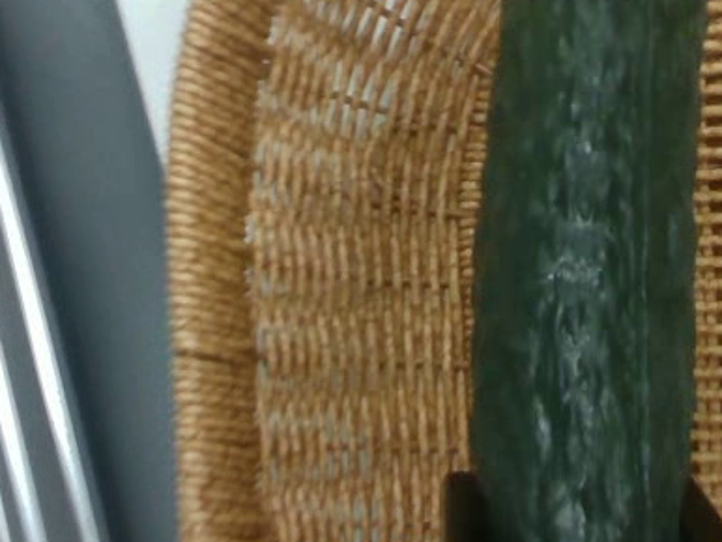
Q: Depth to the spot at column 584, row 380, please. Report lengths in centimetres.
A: It's roughly 14.7 cm from the lens.
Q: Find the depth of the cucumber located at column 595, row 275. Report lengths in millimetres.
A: It's roughly 150 mm from the lens.
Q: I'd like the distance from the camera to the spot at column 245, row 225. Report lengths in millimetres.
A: Estimated at 269 mm.
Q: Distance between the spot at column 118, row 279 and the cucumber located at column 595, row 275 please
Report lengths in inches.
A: Approximately 19.3 in.
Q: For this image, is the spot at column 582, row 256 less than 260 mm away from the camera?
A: Yep.
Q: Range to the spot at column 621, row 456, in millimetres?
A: The depth is 145 mm.
